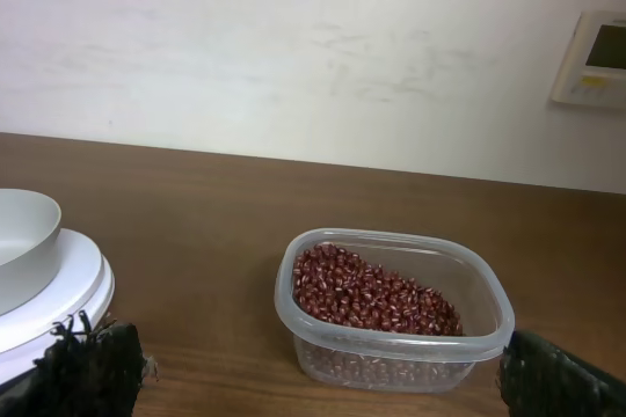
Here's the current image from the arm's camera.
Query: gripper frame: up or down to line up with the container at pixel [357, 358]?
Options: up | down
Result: down
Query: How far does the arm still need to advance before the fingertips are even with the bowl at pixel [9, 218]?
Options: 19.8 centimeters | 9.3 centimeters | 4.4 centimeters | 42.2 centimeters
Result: 19.8 centimeters
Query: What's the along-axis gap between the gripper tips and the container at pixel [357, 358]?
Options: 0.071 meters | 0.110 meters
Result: 0.110 meters
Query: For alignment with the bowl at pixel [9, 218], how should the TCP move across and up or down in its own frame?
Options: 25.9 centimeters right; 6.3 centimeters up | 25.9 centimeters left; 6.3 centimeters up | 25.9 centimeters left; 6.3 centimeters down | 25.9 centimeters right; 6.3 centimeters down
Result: 25.9 centimeters left; 6.3 centimeters down
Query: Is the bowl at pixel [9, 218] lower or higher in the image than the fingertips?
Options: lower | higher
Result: higher
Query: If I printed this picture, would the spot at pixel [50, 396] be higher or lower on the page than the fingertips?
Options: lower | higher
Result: lower
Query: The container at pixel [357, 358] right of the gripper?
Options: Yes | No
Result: Yes
